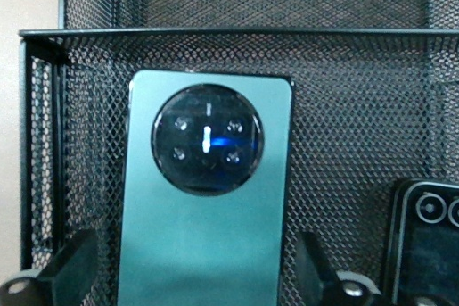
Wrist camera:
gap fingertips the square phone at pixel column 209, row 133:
5.9 cm
